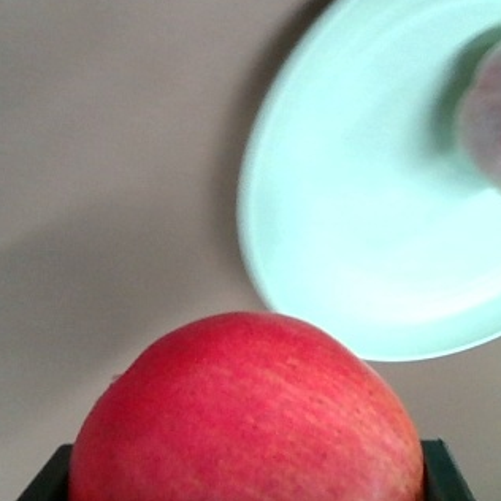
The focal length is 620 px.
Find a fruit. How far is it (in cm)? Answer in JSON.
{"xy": [246, 476], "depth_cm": 11.1}
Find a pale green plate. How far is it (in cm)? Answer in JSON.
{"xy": [376, 238], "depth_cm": 30.2}
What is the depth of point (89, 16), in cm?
21.6
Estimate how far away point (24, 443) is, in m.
0.322
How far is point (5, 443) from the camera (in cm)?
31.9
